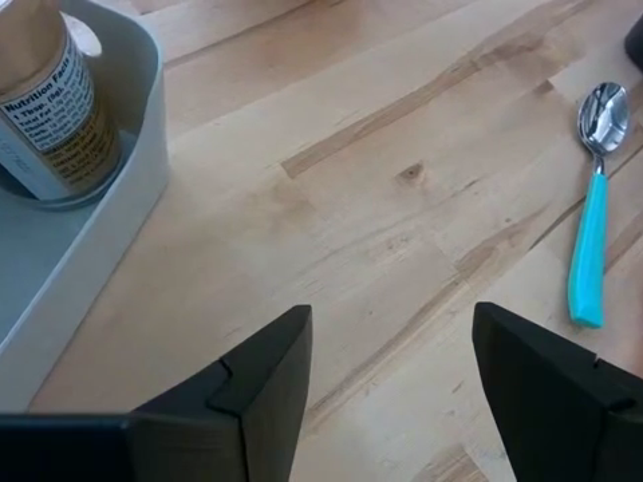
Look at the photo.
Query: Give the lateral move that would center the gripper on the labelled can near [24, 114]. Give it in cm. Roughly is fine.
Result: My estimate is 12 cm to the left.
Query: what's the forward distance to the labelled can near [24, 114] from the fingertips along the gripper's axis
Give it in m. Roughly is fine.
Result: Approx. 0.06 m.
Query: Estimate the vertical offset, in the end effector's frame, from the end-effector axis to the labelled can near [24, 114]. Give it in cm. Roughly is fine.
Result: It's 5 cm up.
